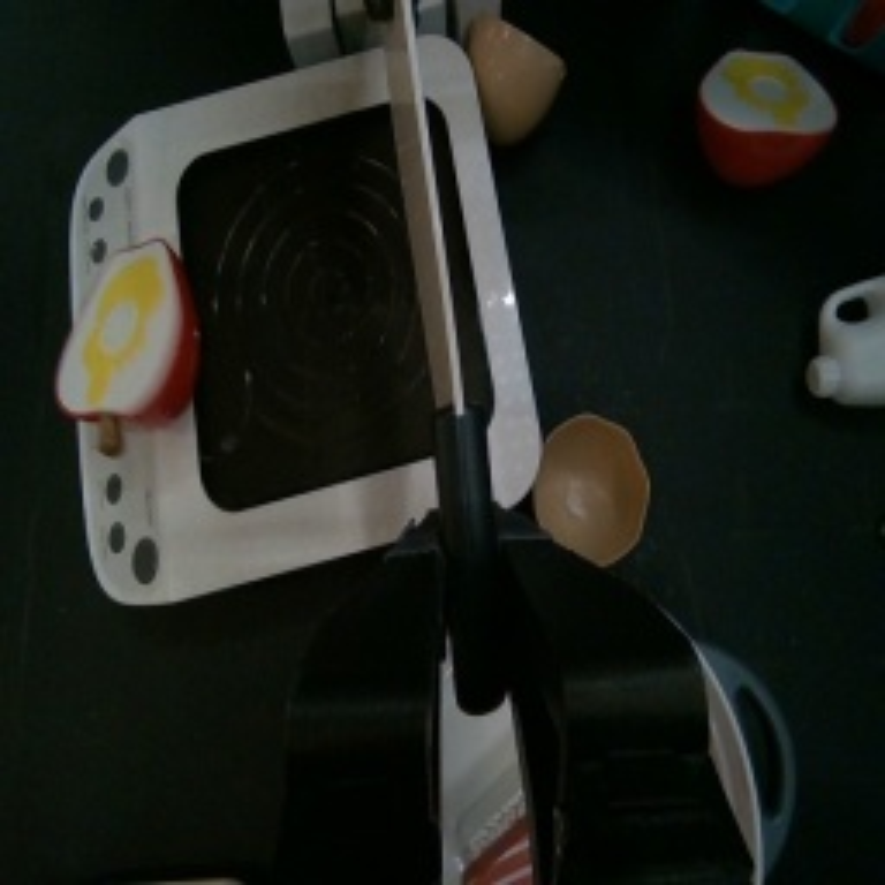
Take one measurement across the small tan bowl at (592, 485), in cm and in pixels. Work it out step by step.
Real size: about 4.2 cm
Opposite edges: (536, 476), (648, 502)
Apparent size = sqrt((648 - 536)^2 + (502 - 476)^2) = 115 px
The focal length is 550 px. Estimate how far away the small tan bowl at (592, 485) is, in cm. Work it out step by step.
Depth = focal length * real size / apparent size = 550 * 4.2 / 115 = 20.1 cm
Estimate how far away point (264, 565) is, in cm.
19.3
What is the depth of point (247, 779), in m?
0.206
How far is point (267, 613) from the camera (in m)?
0.217
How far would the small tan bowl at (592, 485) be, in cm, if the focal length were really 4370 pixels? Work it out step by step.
Depth = focal length * real size / apparent size = 4370 * 4.2 / 115 = 159.6 cm
